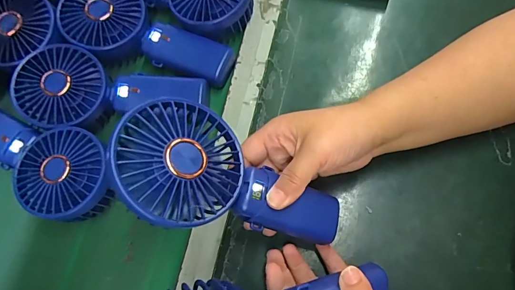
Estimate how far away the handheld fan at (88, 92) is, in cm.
36.1
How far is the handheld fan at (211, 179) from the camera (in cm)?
27.5
